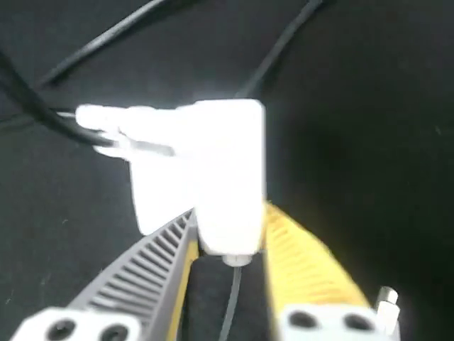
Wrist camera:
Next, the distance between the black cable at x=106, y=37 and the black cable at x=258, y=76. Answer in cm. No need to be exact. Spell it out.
Eight centimetres.

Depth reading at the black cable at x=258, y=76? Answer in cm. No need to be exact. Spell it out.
Fifteen centimetres.

